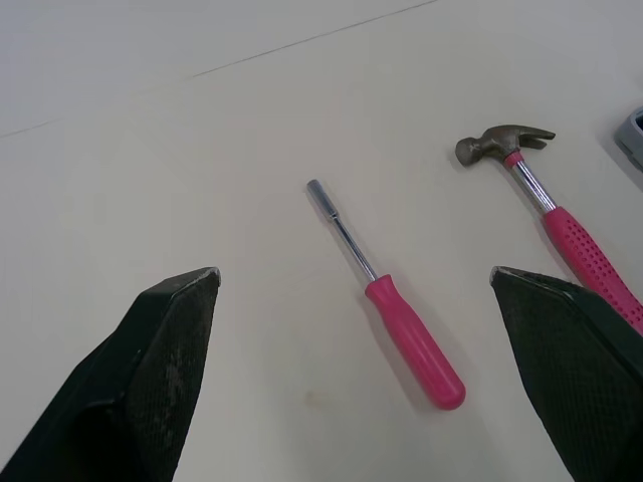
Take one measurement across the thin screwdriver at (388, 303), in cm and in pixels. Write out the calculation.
Actual size ≈ 17.3 cm
Edge pixels: (308, 182), (456, 407)
Size in the image = √((456 − 308)² + (407 − 182)²) = 269 px
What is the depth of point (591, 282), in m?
0.262
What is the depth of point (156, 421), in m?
0.064
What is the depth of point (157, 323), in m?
0.067
